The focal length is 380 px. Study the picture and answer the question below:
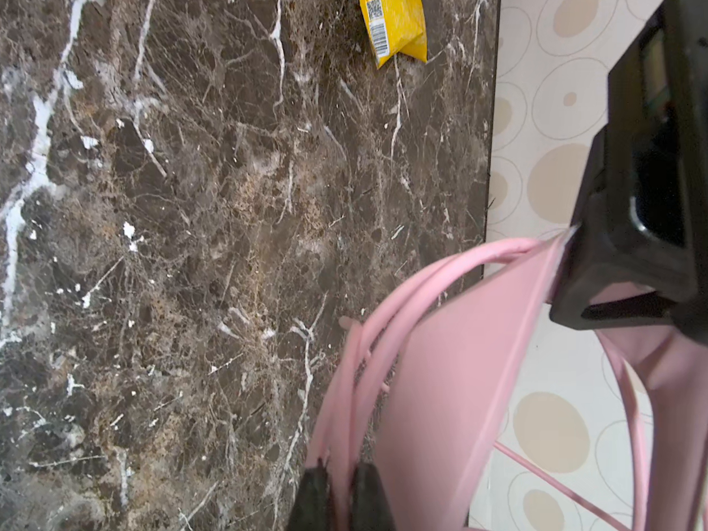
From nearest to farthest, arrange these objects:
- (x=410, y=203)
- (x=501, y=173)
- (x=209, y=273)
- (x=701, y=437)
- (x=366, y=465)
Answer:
(x=366, y=465) < (x=701, y=437) < (x=209, y=273) < (x=410, y=203) < (x=501, y=173)

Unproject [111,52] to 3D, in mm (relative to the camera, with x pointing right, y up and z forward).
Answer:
(-178, 146, 274)

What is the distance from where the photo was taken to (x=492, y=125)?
61.2 cm

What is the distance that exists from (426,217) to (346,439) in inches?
17.33

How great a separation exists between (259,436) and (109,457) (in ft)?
0.41

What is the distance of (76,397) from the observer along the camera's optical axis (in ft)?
0.88

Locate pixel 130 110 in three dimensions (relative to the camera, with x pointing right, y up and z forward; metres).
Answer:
(-0.170, 0.110, 0.283)

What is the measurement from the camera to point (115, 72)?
276mm

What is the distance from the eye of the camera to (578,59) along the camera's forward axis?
54.9 centimetres

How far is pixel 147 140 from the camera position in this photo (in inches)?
11.46

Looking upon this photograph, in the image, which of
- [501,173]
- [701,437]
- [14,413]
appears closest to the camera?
[701,437]

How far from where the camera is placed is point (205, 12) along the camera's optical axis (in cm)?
31.6

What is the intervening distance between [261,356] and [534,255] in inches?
11.85

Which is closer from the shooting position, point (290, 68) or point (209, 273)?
point (209, 273)

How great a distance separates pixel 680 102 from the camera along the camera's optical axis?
0.310ft

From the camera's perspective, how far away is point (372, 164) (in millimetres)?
443

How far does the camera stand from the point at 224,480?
342 millimetres

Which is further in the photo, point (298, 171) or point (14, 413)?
point (298, 171)

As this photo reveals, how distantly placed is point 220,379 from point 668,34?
34.4 cm

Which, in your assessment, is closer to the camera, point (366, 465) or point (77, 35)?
point (366, 465)

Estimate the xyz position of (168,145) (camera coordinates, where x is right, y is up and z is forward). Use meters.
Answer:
(-0.150, 0.090, 0.301)

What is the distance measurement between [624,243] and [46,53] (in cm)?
34.0

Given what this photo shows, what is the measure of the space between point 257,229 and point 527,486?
53.9 cm
